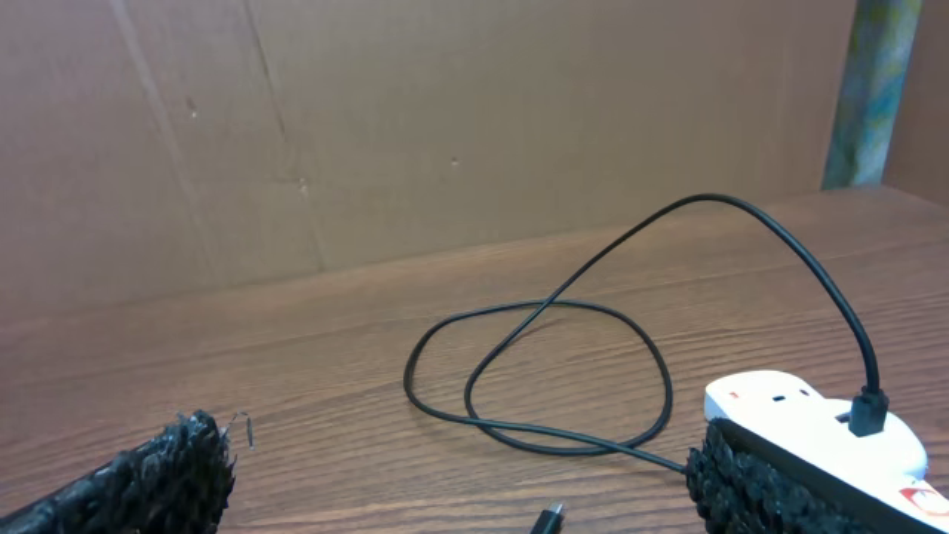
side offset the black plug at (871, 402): Right 12.5 cm
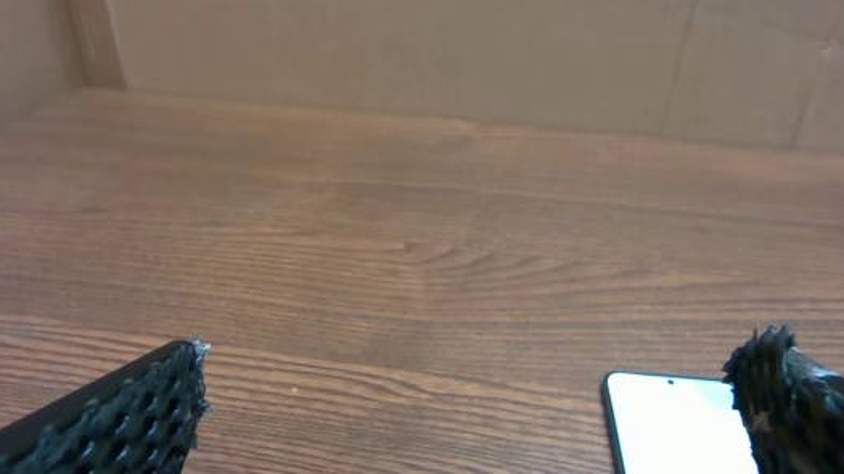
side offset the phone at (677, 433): Right 11.6 cm
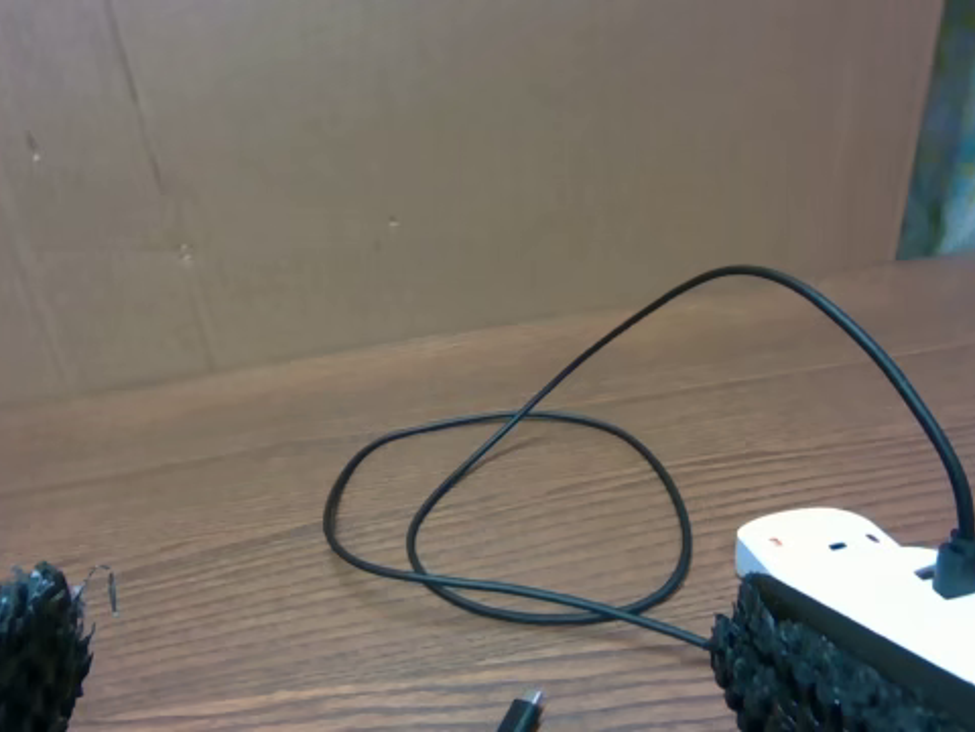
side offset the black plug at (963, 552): Right 12.5 cm
